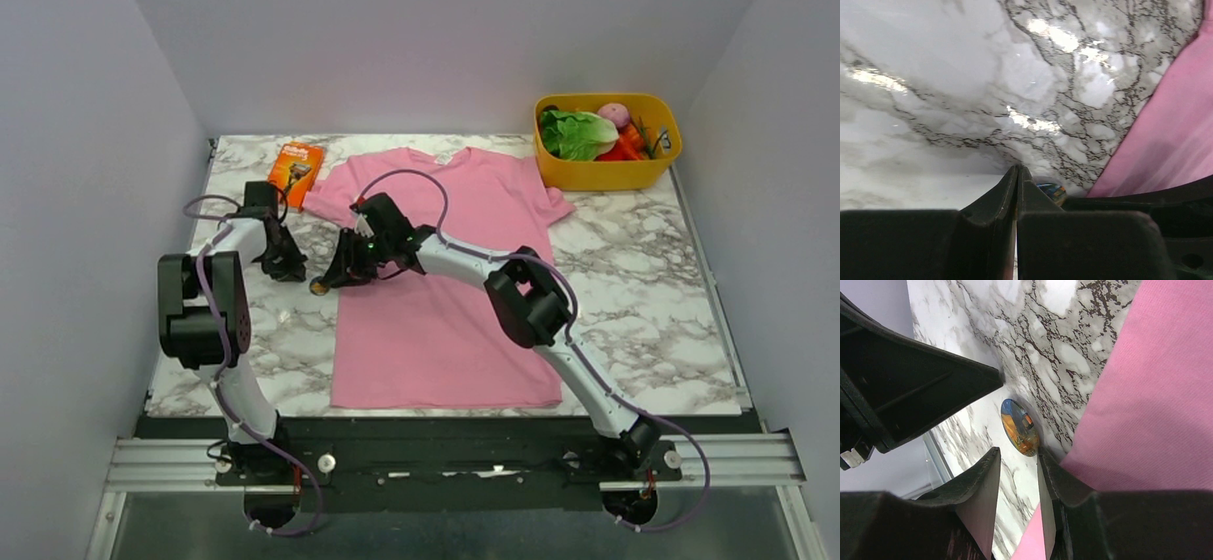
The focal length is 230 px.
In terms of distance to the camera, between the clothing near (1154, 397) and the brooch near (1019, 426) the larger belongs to the brooch.
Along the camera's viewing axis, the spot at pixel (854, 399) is 11.6cm out.
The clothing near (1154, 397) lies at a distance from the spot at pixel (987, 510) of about 8.1cm.
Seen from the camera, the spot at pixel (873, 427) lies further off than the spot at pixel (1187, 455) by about 4.6cm.
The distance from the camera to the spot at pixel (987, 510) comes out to 9.9cm.
